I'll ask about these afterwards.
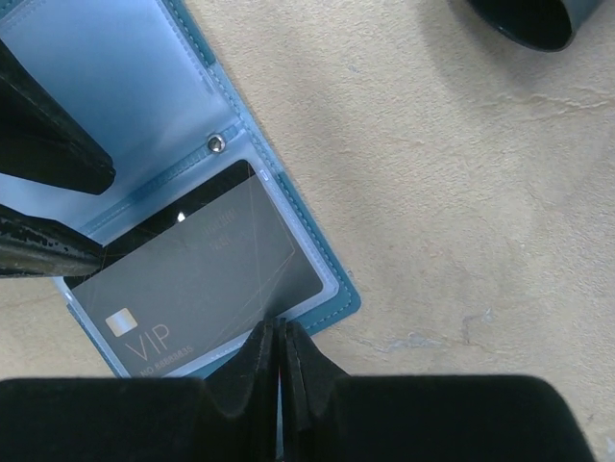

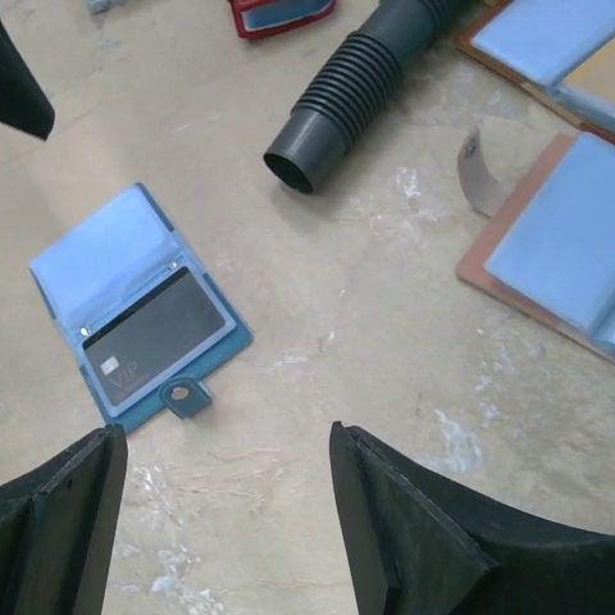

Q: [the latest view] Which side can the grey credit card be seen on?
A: left
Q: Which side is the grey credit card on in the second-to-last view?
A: left
